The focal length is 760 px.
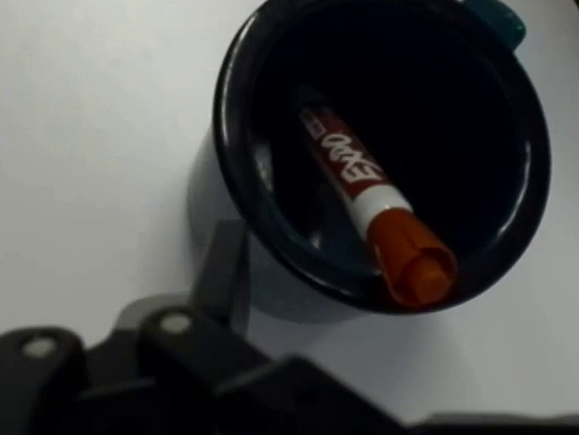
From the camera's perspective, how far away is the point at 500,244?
222mm

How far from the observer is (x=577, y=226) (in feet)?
1.076

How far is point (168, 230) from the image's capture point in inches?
11.26

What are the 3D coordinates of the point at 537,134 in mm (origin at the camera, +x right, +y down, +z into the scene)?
(76, -25, 229)

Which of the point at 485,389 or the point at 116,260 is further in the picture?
the point at 485,389

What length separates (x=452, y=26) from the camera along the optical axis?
230 millimetres

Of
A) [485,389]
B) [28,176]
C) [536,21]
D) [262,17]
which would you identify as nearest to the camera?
[262,17]

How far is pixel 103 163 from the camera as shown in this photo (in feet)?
0.937

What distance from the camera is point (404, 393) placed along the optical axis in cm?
29.4

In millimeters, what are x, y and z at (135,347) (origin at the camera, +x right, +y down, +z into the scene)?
(-23, 19, 115)

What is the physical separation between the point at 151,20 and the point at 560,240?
19.6 centimetres

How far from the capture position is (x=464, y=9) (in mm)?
231

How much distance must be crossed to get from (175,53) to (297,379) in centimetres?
22.8

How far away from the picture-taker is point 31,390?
10.1 cm

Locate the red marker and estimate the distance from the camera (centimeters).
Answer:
(375,203), 21.6 centimeters

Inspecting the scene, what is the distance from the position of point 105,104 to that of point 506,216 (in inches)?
6.15

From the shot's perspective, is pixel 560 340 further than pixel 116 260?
Yes

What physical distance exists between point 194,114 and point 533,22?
166 mm
